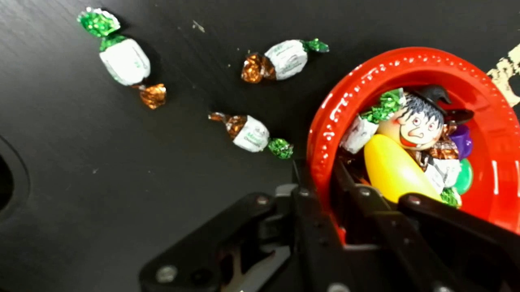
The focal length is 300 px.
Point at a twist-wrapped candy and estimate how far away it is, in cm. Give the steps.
Pixel: (123, 57)
Edges: (106, 68), (139, 46)
Apparent size = √((139 − 106)² + (68 − 46)²) = 40 px
True size ≈ 2.2 cm
Distance from the camera = focal length × true size ÷ apparent size = 300 × 2.2 ÷ 40 = 16.5 cm
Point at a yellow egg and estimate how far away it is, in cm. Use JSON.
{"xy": [398, 177], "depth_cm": 15.5}
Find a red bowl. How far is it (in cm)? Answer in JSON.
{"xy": [408, 66], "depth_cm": 15.0}
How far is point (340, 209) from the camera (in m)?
0.140
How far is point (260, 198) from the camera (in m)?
0.119
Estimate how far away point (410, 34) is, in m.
0.204
